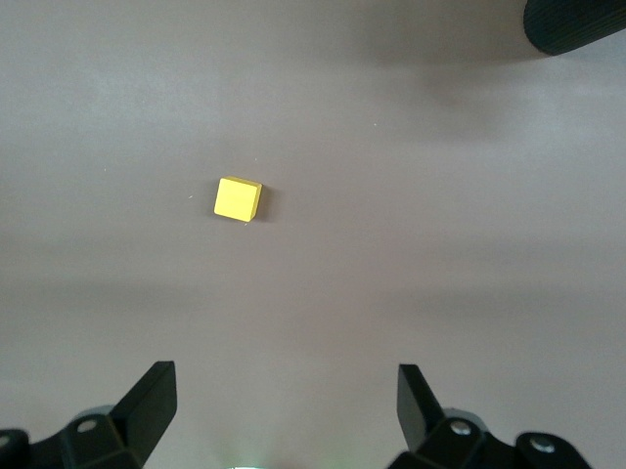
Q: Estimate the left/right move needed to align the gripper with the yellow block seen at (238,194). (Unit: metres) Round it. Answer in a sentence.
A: The left-right offset of the yellow block seen at (238,194) with respect to the end effector is 0.09 metres left.
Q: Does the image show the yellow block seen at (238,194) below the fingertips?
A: No.
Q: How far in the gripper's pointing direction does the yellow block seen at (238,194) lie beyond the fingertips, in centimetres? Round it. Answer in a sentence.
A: Looking down the gripper's axis, the fingertips are behind the yellow block seen at (238,194) by 35 centimetres.
